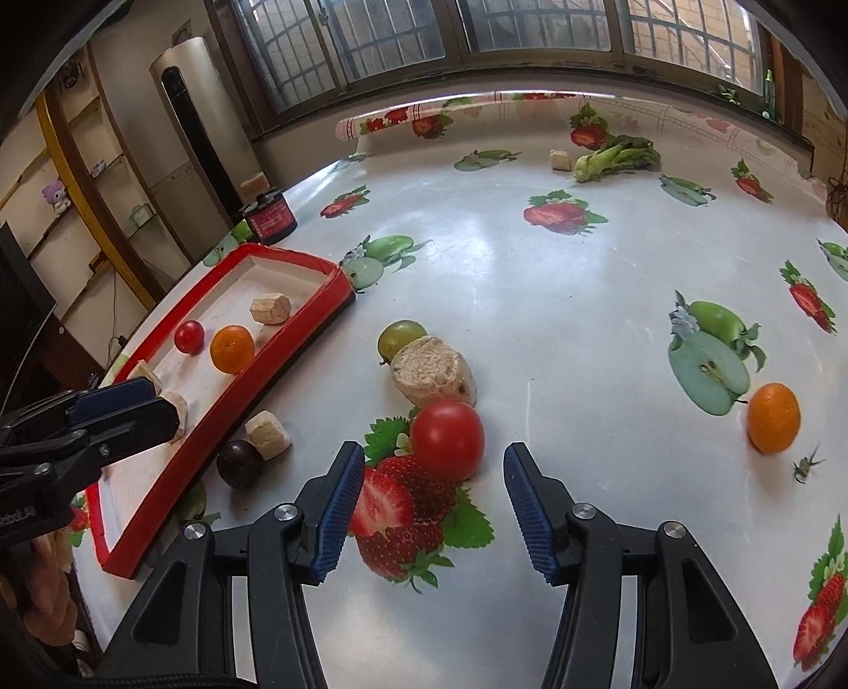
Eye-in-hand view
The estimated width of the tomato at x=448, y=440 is 3cm.
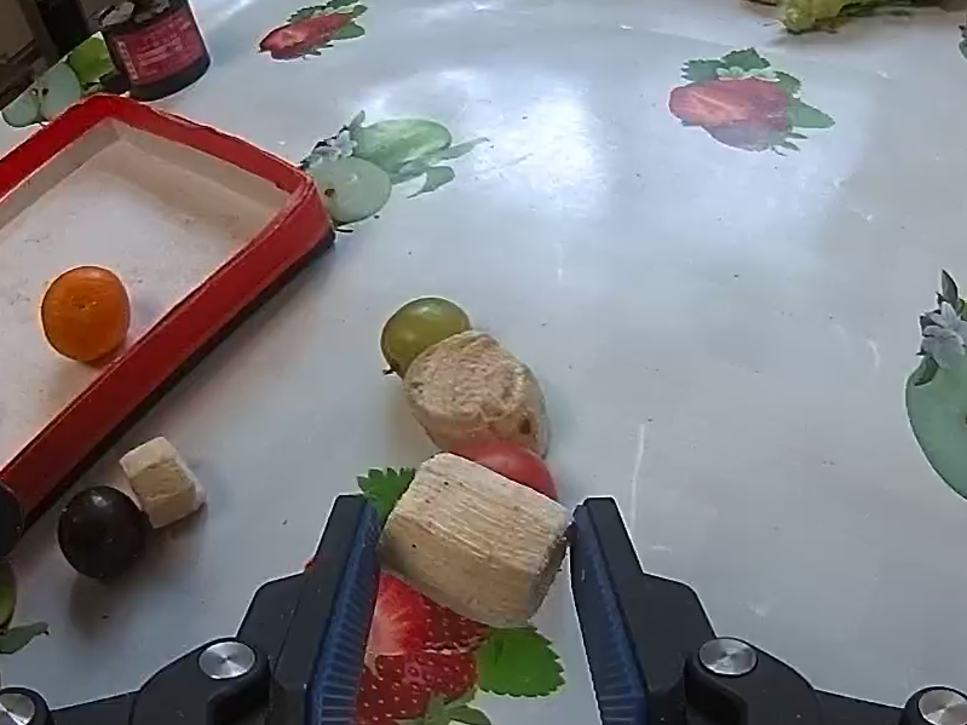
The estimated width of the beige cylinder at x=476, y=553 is 3cm.
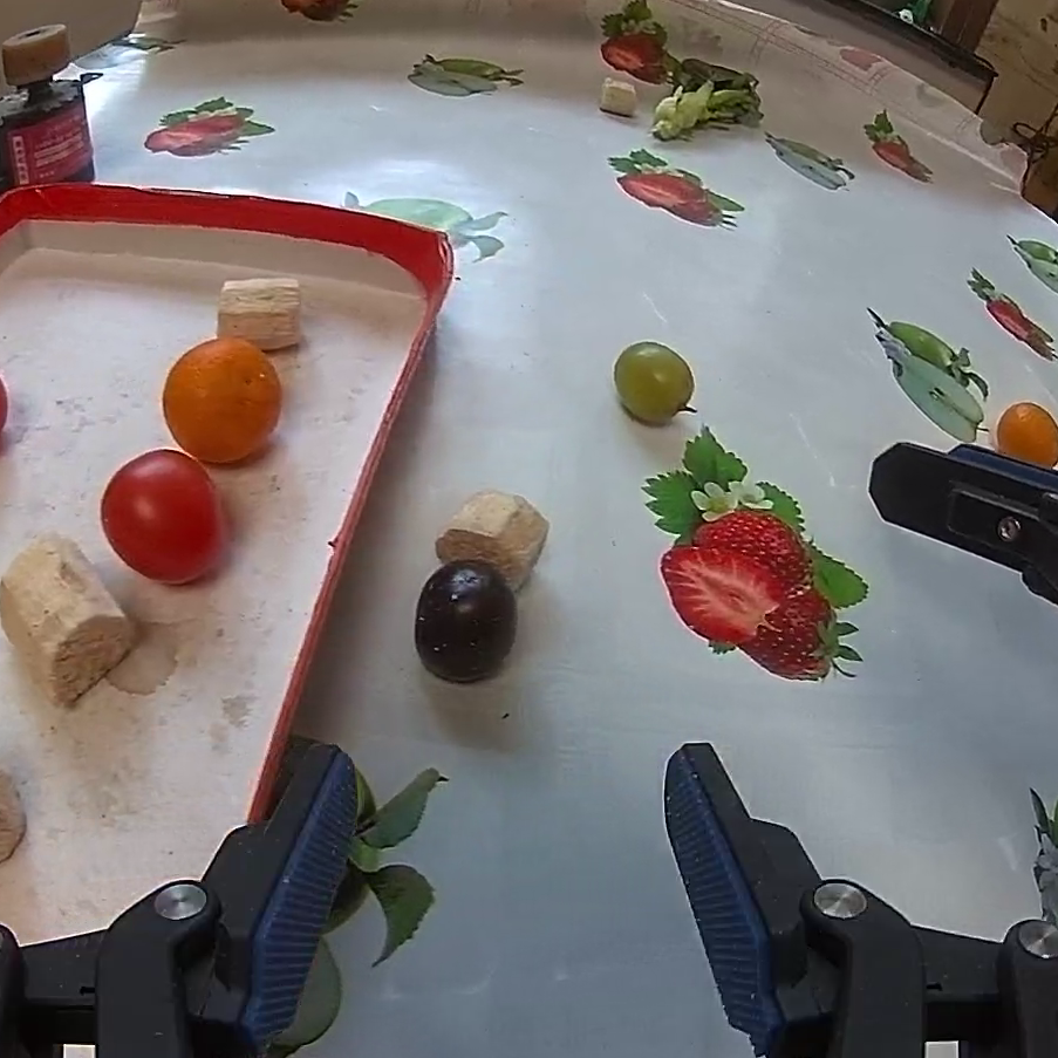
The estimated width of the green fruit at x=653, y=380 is 3cm.
